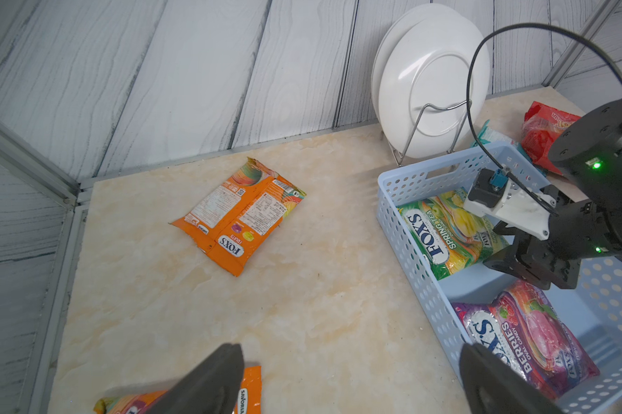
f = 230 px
Q1. Which way and how far, horizontally and vertically, to line the fingers up with the white plate seen at column 426, row 70?
[1] 0.119 meters left, 0.110 meters up
[2] 0.119 meters right, 0.110 meters up
[3] 0.119 meters right, 0.110 meters down
[4] 0.119 meters left, 0.110 meters down
A1. [2]

Q2. Tell me whether the basket seen at column 617, row 314 is left or right of the end effector.
[1] right
[2] left
A2. [1]

Q3. How far is the orange bag seen at column 236, row 216 laterally from where the fingertips are?
[1] 0.162 meters right
[2] 0.162 meters left
A3. [2]

Q4. Ignoring left-right and up-down, how far ahead of the fingers along the approach axis is the basket seen at column 617, row 314?
[1] 0.078 meters
[2] 0.158 meters
A4. [2]

Q5. What is the remaining forward travel for the fingers to reach the white plate seen at column 426, row 70?
[1] 0.198 meters
[2] 0.330 meters
A5. [2]

Q6. Determine the axial distance between the fingertips and the orange bag seen at column 236, row 216.
[1] 0.157 meters
[2] 0.255 meters
A6. [2]

